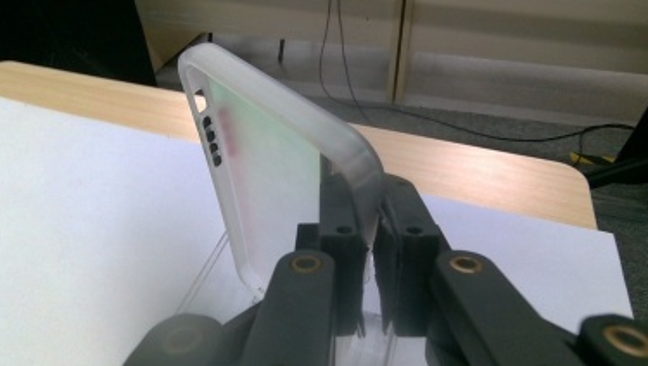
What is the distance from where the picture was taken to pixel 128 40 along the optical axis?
4.117 ft

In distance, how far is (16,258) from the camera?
11.24 inches

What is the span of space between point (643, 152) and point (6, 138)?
136.7 cm

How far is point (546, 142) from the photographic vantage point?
1.41 metres

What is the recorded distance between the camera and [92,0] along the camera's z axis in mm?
1144

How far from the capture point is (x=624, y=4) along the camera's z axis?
109.0 centimetres

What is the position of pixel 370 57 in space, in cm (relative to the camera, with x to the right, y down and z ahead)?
(21.7, -58.3, 173.7)

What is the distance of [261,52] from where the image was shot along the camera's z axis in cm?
194.0

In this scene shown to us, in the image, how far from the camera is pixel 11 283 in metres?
0.27

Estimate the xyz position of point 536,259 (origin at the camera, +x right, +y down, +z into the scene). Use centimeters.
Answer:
(15.2, 5.5, 26.4)

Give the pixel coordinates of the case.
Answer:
(270, 157)

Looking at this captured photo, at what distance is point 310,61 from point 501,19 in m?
0.92

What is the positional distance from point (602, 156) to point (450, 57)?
793mm

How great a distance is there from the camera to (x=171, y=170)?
0.34 metres

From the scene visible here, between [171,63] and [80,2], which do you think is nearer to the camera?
[80,2]

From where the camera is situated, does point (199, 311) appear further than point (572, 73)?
No

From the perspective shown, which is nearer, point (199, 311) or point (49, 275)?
point (199, 311)

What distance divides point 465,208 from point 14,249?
1.165 ft
